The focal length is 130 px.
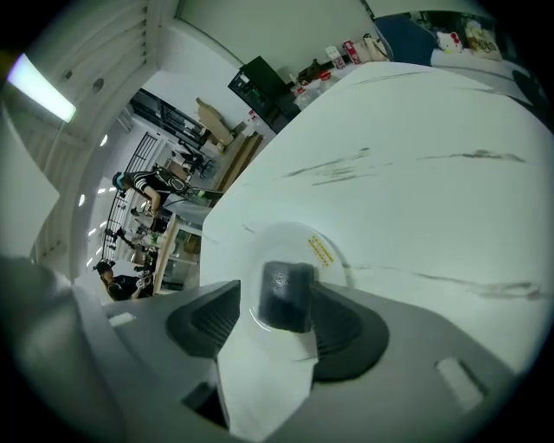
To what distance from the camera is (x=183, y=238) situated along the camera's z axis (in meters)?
2.545

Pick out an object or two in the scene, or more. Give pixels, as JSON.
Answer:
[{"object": "small dark block", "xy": [285, 285]}, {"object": "clear round plate", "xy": [333, 257]}]

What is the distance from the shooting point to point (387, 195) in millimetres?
98

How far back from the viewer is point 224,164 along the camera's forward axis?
2.599 metres

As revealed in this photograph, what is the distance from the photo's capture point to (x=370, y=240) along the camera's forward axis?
97mm

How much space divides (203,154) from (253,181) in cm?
473.6

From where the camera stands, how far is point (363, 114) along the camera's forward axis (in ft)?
0.472

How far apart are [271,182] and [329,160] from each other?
0.109 meters

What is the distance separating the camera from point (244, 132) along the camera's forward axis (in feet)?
8.945

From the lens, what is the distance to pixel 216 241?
0.301 metres

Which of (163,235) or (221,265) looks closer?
(221,265)

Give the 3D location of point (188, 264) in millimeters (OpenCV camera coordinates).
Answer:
(-2019, 1085, 2693)

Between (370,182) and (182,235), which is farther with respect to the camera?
(182,235)

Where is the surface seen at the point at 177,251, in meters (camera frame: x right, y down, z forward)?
(-2.047, 0.696, 2.372)

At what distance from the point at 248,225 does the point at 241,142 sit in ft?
9.797

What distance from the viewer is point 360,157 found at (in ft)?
0.424

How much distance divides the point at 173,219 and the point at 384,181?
171.8 cm

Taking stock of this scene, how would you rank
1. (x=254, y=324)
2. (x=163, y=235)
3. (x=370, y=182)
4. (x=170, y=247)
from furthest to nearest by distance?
1. (x=163, y=235)
2. (x=170, y=247)
3. (x=254, y=324)
4. (x=370, y=182)
